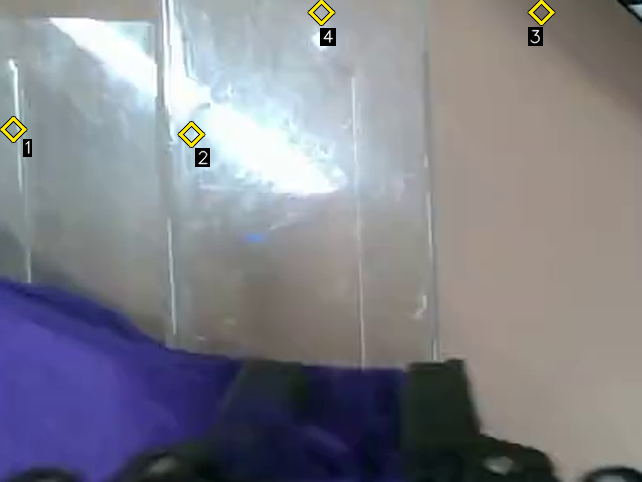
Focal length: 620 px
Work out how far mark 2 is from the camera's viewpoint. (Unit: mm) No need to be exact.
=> 182
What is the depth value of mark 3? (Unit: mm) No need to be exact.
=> 305
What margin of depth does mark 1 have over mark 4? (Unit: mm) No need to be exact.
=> 140
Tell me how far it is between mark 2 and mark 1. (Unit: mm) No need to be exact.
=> 179
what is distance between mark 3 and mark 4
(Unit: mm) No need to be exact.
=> 177
